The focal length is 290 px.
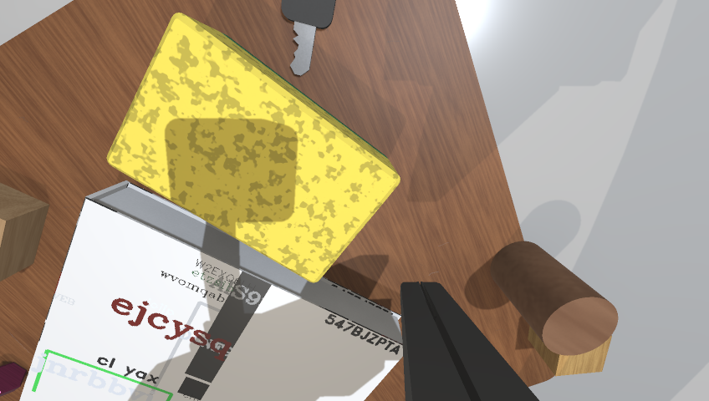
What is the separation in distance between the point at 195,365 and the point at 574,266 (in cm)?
21.5

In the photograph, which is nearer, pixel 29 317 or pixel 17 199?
pixel 17 199

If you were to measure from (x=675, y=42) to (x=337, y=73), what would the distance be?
0.487 ft

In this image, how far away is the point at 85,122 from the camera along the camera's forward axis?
12.9 cm

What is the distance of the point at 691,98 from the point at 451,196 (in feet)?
0.384

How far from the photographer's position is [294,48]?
12.2 centimetres

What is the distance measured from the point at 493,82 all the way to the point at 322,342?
0.149m

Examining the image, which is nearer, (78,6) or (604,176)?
(78,6)

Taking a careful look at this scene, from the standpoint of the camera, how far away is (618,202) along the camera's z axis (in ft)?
0.498

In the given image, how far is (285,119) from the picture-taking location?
96mm

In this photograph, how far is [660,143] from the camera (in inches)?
5.56

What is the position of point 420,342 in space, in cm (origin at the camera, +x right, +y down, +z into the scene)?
(1.8, 4.0, 8.1)

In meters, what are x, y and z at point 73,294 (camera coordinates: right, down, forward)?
(-0.129, 0.043, 0.132)

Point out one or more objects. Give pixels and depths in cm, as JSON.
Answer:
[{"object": "cylinder", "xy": [553, 299], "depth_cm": 11.9}, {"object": "key", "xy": [307, 27], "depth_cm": 11.7}, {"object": "sponge", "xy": [249, 151], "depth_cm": 10.0}]

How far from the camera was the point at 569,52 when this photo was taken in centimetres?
12.6

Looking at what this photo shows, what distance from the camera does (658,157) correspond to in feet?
0.472

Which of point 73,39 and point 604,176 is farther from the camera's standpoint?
point 604,176

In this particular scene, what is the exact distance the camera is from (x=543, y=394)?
20.2 centimetres
